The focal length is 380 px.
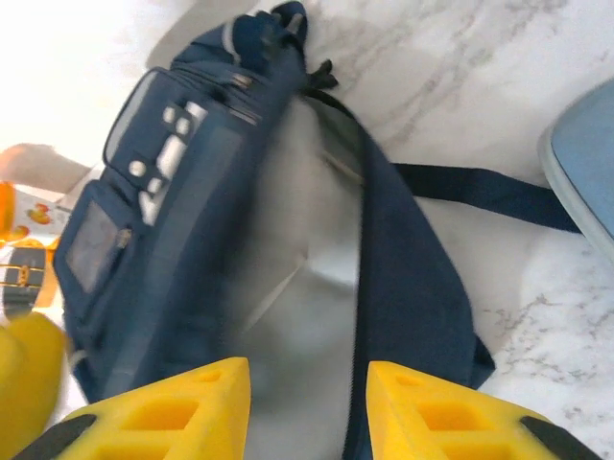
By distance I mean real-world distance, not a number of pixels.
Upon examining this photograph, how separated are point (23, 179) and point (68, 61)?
237 millimetres

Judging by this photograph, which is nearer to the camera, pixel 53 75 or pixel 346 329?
pixel 346 329

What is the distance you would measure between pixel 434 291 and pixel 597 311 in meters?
0.090

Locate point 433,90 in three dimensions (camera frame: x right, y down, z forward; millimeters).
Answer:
(97, -110, 290)

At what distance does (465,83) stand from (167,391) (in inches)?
11.28

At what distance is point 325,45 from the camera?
1.182ft

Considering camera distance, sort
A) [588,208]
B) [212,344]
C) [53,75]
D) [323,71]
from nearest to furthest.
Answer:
1. [588,208]
2. [212,344]
3. [323,71]
4. [53,75]

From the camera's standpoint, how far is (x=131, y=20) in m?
0.407

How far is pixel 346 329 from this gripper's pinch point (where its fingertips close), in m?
0.189

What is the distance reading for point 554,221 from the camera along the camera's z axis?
0.733 feet

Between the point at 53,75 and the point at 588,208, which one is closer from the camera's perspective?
the point at 588,208

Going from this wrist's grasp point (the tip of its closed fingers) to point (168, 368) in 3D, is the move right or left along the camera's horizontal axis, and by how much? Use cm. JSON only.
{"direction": "left", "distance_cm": 10.0}

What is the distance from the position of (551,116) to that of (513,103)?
1.01 inches

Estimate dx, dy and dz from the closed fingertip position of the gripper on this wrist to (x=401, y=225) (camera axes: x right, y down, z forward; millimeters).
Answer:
(53, -40, 122)

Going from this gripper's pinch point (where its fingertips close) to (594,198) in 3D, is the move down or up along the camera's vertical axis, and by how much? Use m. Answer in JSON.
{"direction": "up", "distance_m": 0.054}

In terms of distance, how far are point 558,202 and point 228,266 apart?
8.45 inches

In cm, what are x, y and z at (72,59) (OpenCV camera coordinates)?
(-26.5, -19.6, 42.3)

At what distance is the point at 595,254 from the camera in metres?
0.213

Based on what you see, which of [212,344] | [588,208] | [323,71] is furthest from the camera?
[323,71]

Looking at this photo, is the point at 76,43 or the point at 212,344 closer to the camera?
the point at 212,344

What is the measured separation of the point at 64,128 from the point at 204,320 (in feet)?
1.324

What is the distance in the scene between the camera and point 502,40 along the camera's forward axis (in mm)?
267

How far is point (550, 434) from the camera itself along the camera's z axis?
0.058 m

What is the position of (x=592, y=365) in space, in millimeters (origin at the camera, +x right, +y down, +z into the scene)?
(156, 72, 204)

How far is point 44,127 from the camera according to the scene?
0.492 m

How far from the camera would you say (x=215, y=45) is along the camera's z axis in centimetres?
35.0

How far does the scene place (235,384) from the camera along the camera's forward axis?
0.257 feet
